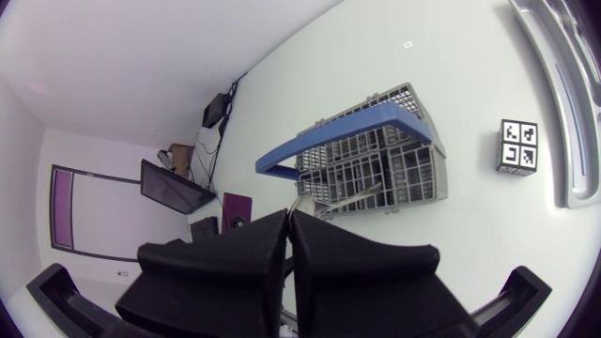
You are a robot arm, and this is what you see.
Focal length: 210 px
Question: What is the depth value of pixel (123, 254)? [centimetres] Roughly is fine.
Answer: 174 cm

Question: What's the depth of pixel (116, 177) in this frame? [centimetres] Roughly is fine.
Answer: 189 cm

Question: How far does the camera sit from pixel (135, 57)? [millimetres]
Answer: 696 mm

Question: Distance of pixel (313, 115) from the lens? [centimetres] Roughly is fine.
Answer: 53 cm

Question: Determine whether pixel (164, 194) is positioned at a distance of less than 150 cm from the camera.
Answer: yes

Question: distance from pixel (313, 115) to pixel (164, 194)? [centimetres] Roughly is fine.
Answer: 101 cm

